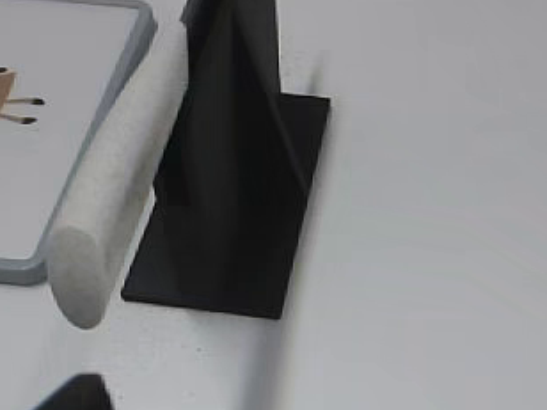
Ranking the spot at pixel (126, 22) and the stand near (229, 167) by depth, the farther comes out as the spot at pixel (126, 22).
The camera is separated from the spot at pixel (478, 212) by 45.1 cm.
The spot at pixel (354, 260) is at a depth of 43.5 cm.
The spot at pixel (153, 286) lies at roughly 42.6 cm from the camera.
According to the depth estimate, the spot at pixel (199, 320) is 41.6 cm from the camera.
